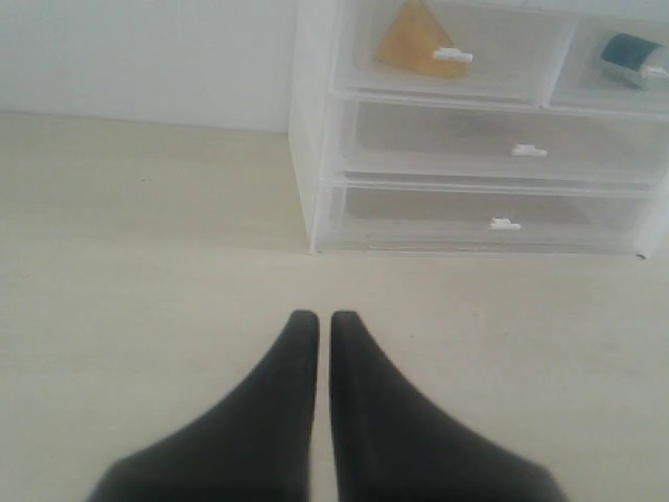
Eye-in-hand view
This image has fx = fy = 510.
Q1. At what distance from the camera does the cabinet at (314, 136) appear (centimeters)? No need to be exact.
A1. 45cm.

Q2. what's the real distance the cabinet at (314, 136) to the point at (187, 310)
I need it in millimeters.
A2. 181mm.

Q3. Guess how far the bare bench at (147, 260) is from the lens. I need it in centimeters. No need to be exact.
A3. 43cm.

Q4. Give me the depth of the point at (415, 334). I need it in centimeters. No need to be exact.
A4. 40cm.

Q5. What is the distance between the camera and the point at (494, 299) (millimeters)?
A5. 447mm.

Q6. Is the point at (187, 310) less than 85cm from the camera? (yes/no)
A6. Yes.

